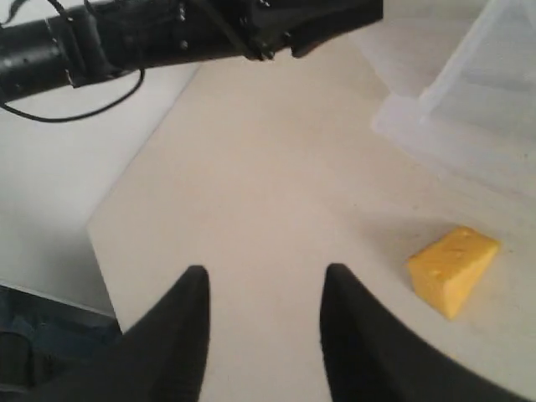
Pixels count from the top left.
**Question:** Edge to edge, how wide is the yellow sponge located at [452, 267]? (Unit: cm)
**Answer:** 4.5 cm

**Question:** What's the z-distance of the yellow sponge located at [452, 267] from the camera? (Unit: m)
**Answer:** 0.301 m

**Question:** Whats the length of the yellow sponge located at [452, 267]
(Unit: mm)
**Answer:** 71 mm

